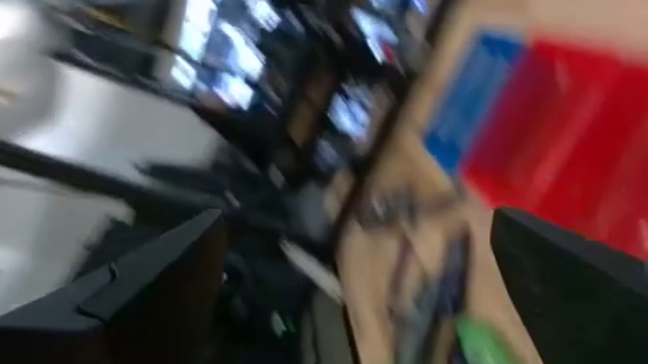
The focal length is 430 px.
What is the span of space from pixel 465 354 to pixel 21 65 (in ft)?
6.099

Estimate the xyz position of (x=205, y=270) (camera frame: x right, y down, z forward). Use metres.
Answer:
(-0.025, 0.019, 0.093)

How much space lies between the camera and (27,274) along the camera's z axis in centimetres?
194.9

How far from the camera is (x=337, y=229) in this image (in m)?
0.794

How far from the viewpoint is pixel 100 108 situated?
1677 millimetres

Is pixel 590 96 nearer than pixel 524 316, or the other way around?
pixel 524 316

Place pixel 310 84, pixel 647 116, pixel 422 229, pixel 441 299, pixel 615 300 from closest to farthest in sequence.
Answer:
pixel 615 300, pixel 647 116, pixel 441 299, pixel 422 229, pixel 310 84

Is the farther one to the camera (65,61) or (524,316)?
(65,61)

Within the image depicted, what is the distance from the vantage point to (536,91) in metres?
0.404

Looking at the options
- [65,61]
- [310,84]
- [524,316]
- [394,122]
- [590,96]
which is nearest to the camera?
[524,316]

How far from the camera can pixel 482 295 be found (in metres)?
0.406

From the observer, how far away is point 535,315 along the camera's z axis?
0.298ft

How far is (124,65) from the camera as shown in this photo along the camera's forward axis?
1659mm

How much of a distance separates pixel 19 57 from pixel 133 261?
6.417 ft

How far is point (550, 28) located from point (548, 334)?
41.6cm

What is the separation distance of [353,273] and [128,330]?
629 millimetres

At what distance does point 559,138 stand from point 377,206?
13.06 inches

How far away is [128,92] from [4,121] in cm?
46.9

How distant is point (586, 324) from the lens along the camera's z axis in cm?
7.6

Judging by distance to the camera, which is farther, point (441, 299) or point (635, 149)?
point (441, 299)

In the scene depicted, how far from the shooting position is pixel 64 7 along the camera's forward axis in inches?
61.30

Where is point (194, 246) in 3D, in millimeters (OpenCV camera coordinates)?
(-26, 13, 87)

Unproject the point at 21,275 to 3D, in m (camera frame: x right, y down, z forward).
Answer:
(-1.344, 0.416, 1.943)
